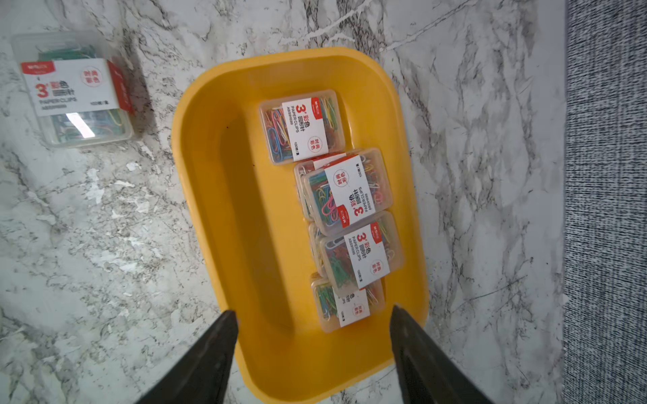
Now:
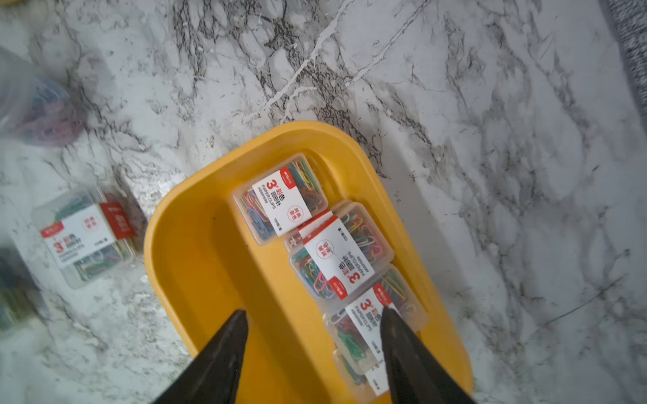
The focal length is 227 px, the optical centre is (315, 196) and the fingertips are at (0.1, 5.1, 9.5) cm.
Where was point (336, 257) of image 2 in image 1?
[349, 189]
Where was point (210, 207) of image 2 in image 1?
[229, 112]
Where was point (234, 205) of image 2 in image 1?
[254, 119]
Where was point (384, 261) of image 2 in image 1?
[382, 207]
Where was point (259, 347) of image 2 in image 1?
[241, 268]
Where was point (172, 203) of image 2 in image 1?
[208, 83]
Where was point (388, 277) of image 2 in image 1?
[381, 221]
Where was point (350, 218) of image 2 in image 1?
[365, 161]
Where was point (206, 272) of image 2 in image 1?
[211, 174]
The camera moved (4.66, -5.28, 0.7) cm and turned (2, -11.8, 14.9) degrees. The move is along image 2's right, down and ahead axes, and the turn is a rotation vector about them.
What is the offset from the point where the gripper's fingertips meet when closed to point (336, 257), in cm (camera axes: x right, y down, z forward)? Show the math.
Same point in image 1: (349, 189)
Lens distortion: small
Corrected for the turn = (349, 189) rotated by (-2, 11.8, -14.9) degrees = (396, 181)
Disparity in y = 181 - 257 = -76 px
Pixels from centre = 181 - 196 = -15 px
Depth = (focal length · move down - pixels from centre · move ahead) / disparity = (227 · (-5.28) - (-15) · 0.7) / (-76) = (-1198.56 - (-10.5)) / (-76) = -1188.06 / (-76) = 15.6 cm
Right of the camera ≈ 1.5 cm
Down from the camera ≈ 4.0 cm
Offset = (right, down, depth) - fingertips = (1.5, 4.0, 15.6) - (0.1, 5.1, 9.5) = (1.4, -1.1, 6.1) cm
Between the fingers? no
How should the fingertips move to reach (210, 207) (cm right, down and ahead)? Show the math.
Same point in image 1: (229, 112)
Lens distortion: small, but non-square pixels can throw off triangulation
Depth ≈ 19.7 cm
Right of the camera = (x - centre x) · depth / focal length = (210 - 315) · 19.7 / 227 = -9.1 cm
Down from the camera = (y - centre y) · depth / focal length = (207 - 196) · 19.7 / 227 = 1.0 cm
Offset = (right, down, depth) - fingertips = (-9.1, 1.0, 19.7) - (0.1, 5.1, 9.5) = (-9.2, -4.1, 10.2) cm
Between the fingers? no
